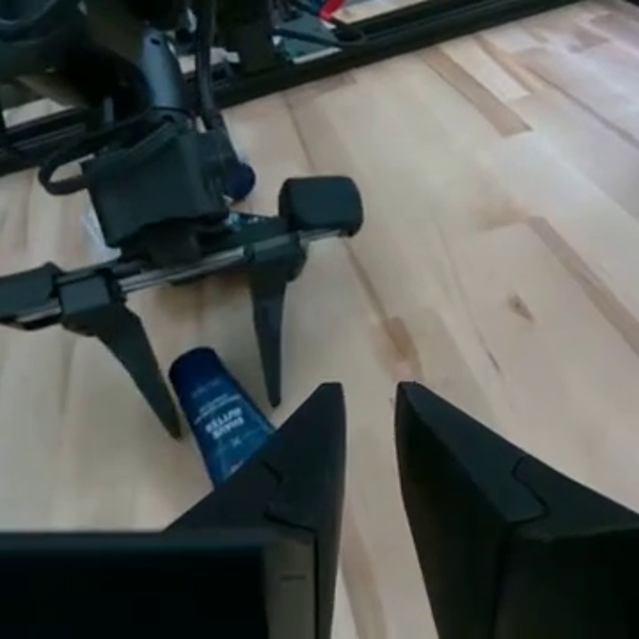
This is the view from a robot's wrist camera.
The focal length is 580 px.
Question: Gripper aimed at the bottle seen at (x=231, y=428), within 50 millimetres? Reply YES or NO.
Answer: NO

Question: How far forward along the approach axis does the bottle seen at (x=231, y=428) sit relative to the gripper's fingertips?
Answer: Something like 136 millimetres.

